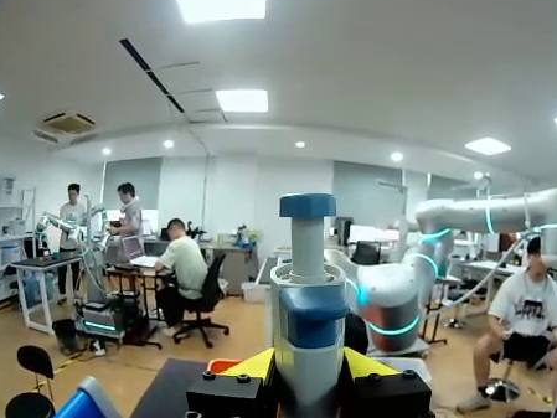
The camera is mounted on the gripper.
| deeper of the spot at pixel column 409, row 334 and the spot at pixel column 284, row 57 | spot at pixel column 284, row 57 |
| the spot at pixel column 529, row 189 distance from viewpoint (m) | 4.18 |
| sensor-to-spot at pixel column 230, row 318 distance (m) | 2.92 |
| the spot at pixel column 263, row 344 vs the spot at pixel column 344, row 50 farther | spot at pixel column 263, row 344 |
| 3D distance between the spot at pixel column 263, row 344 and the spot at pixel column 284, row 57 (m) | 2.67 |
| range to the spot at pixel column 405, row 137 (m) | 3.81 |
